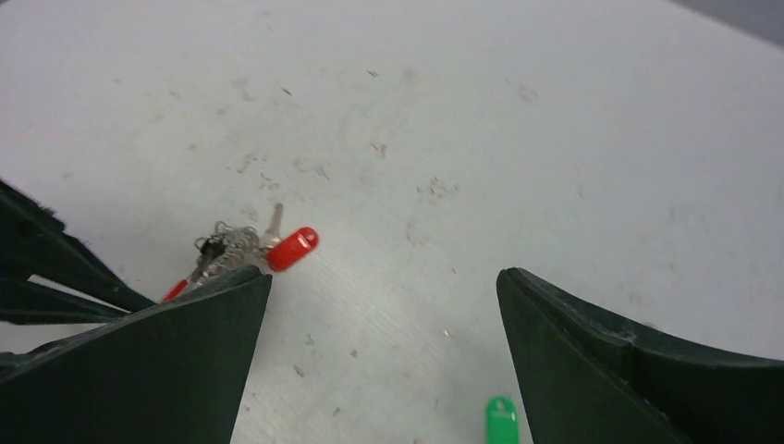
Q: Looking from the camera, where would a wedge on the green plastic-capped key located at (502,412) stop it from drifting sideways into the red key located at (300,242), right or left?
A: left
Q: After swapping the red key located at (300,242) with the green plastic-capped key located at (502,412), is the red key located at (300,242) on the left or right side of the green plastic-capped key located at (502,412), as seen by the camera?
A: right
